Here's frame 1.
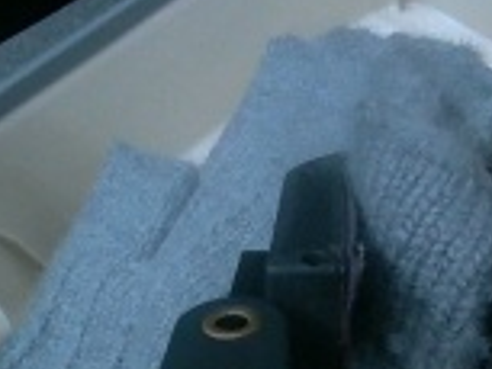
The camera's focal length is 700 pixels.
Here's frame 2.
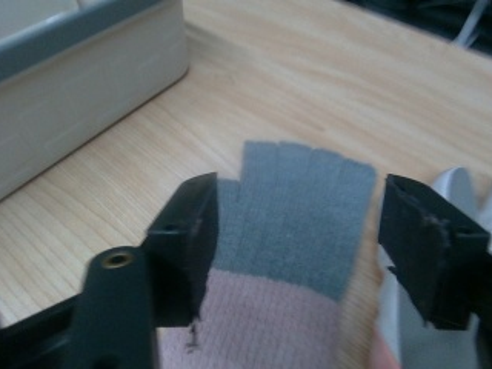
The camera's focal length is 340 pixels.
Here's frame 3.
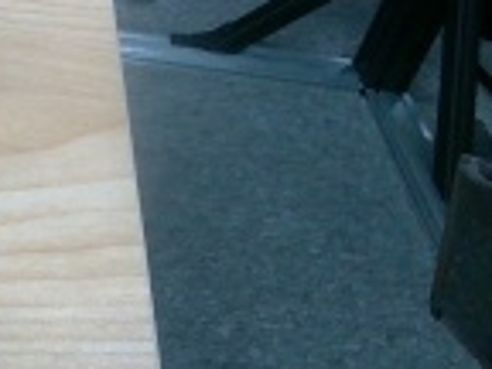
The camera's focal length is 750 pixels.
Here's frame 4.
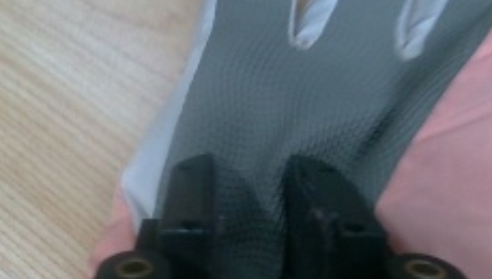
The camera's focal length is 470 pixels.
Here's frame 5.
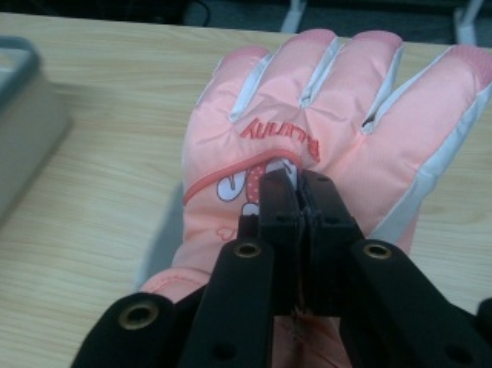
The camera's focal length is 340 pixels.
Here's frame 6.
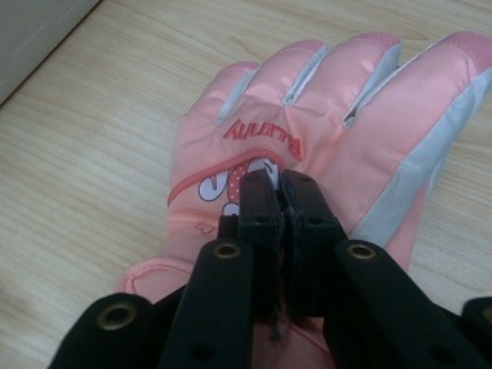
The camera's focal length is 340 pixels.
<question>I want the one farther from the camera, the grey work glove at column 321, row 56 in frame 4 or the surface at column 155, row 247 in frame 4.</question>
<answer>The grey work glove at column 321, row 56 in frame 4 is farther.</answer>
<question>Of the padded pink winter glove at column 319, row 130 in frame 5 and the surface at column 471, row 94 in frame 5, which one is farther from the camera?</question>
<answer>The padded pink winter glove at column 319, row 130 in frame 5 is farther.</answer>
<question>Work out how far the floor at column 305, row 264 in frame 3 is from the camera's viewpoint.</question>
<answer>That's 105.1 cm.</answer>
